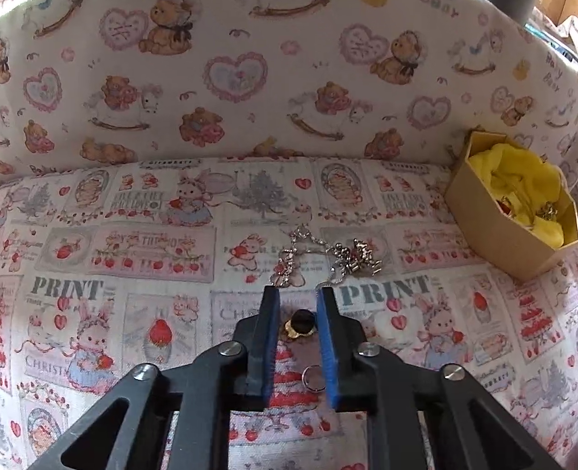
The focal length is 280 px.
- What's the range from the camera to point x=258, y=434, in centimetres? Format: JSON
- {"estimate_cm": 9.6}
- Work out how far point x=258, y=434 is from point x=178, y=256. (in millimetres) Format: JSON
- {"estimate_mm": 94}
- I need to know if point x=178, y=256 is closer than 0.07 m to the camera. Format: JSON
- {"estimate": false}
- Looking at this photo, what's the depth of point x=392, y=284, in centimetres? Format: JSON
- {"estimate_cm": 14.4}
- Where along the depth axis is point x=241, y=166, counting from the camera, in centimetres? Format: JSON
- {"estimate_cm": 18.0}
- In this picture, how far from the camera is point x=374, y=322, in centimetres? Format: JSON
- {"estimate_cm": 13.1}
